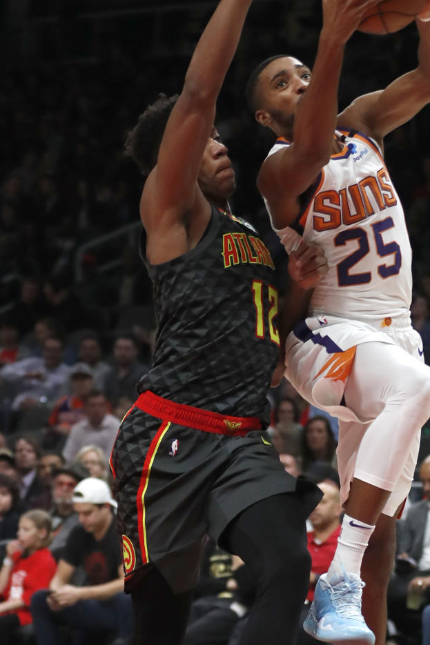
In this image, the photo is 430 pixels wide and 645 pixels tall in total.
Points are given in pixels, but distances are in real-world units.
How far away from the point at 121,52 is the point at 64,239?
430cm

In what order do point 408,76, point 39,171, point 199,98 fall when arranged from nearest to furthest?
point 199,98
point 408,76
point 39,171

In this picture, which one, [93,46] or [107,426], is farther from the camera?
[93,46]

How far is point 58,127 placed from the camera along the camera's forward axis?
102ft

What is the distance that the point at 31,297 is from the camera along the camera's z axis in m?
26.9

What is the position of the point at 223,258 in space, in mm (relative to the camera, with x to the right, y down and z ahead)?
(25, -180, 7104)

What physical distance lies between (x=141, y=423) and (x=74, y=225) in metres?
22.4

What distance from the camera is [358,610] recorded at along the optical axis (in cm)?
695

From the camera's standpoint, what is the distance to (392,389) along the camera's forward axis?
7.32 metres

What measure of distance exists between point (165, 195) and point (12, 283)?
22.1 meters

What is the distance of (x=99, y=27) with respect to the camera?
33.2 meters

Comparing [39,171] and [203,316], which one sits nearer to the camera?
[203,316]

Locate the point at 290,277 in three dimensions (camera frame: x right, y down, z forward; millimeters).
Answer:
(236, -141, 7941)

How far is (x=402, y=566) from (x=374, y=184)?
25.5ft

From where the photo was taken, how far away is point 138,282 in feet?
87.5

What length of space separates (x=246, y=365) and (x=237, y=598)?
8202 mm

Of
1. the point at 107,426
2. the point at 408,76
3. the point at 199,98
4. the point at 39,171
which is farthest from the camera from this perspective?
the point at 39,171

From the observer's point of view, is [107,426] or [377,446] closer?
[377,446]

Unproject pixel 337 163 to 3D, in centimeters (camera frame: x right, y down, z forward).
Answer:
(37, -48, 770)

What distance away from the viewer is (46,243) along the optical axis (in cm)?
2917

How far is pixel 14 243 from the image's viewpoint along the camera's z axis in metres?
29.4

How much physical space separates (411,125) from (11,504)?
31.9 ft

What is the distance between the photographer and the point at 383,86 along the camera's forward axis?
27.1 meters
